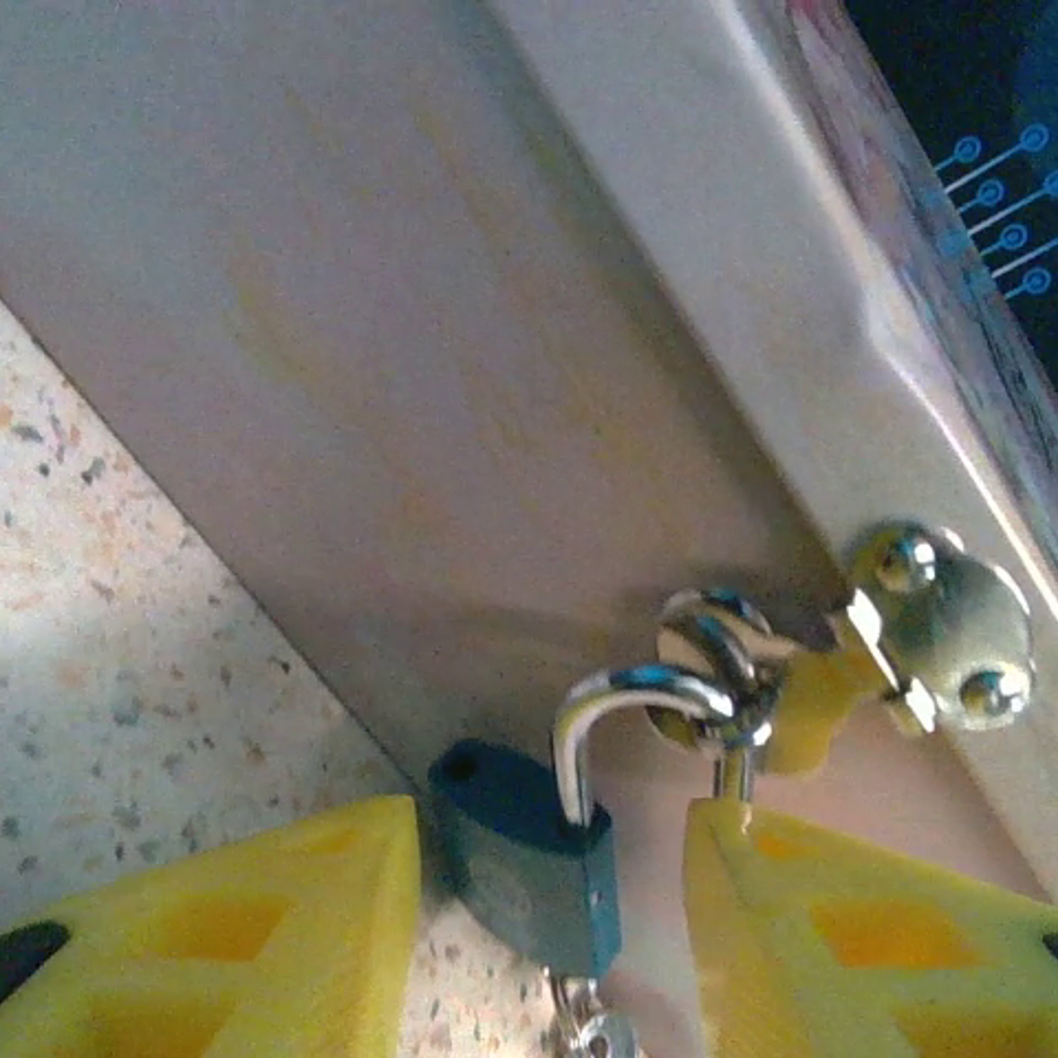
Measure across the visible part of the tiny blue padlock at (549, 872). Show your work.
Physical size ≈ 2.8 cm
Edge pixels: (432, 789), (619, 922)
Apparent size = √((619 − 432)² + (922 − 789)²) = 229 px
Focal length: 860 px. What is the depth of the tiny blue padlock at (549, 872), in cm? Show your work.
Distance = focal length × physical size ÷ apparent size = 860 × 2.8 ÷ 229 = 10.5 cm
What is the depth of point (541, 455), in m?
0.088
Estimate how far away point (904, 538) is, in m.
0.074
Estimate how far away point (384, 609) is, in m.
0.107
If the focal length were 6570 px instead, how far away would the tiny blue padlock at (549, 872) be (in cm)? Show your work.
Distance = focal length × physical size ÷ apparent size = 6570 × 2.8 ÷ 229 = 80.3 cm
